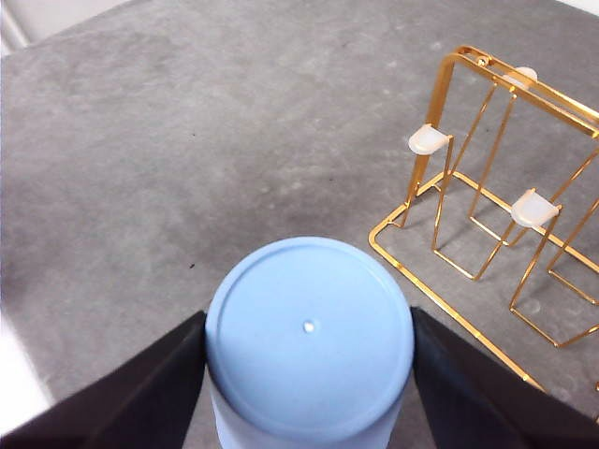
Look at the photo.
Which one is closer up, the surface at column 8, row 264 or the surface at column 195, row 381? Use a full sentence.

Of the surface at column 8, row 264 and the surface at column 195, row 381, the camera is closer to the surface at column 195, row 381.

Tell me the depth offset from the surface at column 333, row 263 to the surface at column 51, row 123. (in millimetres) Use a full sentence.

Compared with the surface at column 333, row 263, the surface at column 51, row 123 is farther from the lens by 405 mm.

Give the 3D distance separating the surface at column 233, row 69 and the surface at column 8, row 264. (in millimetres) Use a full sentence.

distance from the surface at column 233, row 69 to the surface at column 8, row 264 is roughly 348 mm

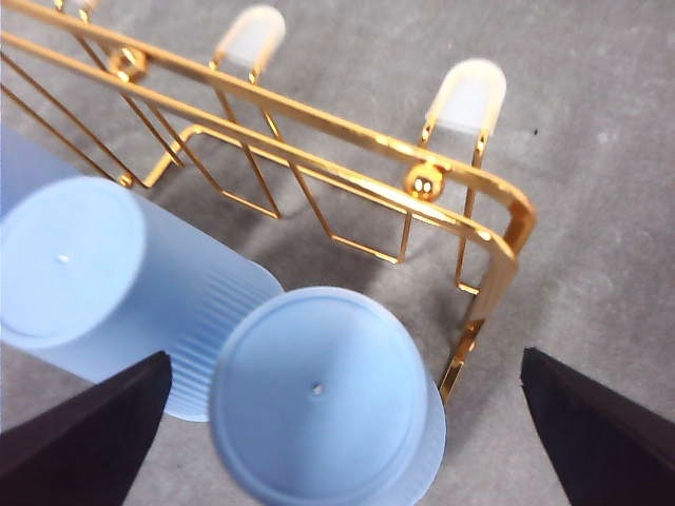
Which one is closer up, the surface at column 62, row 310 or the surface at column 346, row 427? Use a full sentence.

Of the surface at column 62, row 310 and the surface at column 346, row 427, the camera is closer to the surface at column 346, row 427.

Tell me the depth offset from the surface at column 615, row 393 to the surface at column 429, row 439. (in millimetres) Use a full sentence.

Compared with the surface at column 615, row 393, the surface at column 429, row 439 is farther from the lens by 32 mm.

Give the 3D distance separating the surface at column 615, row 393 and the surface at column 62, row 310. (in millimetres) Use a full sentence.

distance from the surface at column 615, row 393 to the surface at column 62, row 310 is roughly 143 mm

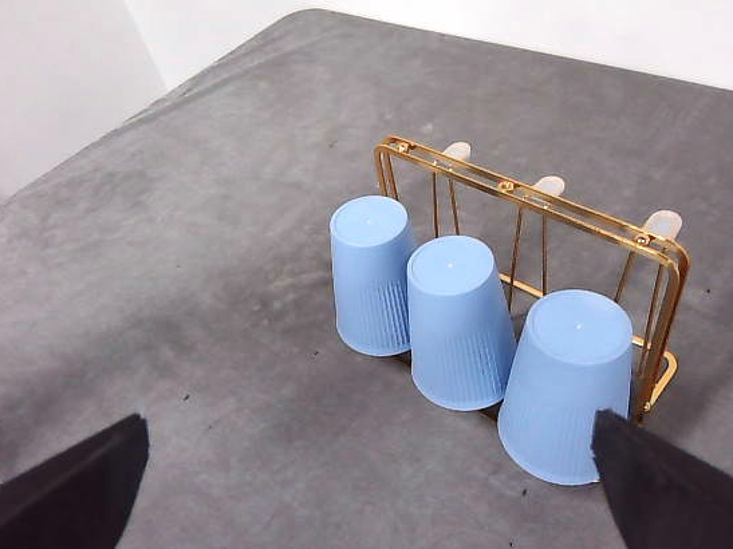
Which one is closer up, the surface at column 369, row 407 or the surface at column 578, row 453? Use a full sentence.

Of the surface at column 369, row 407 and the surface at column 578, row 453, the camera is closer to the surface at column 578, row 453.

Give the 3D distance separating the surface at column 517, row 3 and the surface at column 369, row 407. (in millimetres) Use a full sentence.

distance from the surface at column 517, row 3 to the surface at column 369, row 407 is roughly 578 mm

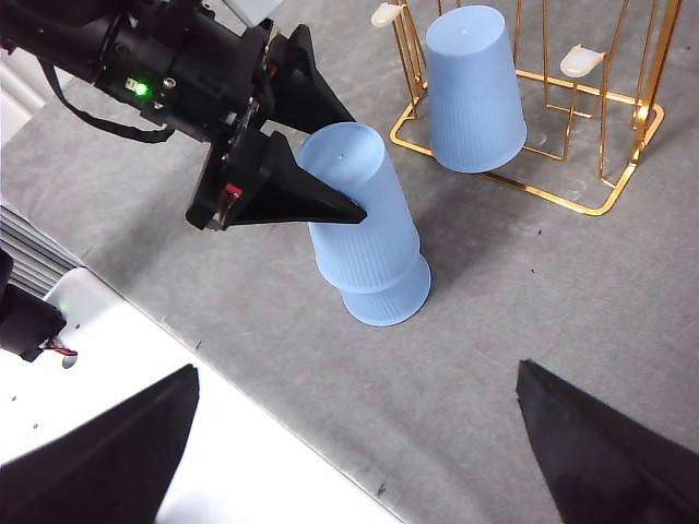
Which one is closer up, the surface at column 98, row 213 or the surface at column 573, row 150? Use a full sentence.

Of the surface at column 98, row 213 and the surface at column 573, row 150, the camera is closer to the surface at column 573, row 150.

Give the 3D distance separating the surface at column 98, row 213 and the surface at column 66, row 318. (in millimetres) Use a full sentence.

distance from the surface at column 98, row 213 to the surface at column 66, row 318 is roughly 141 mm

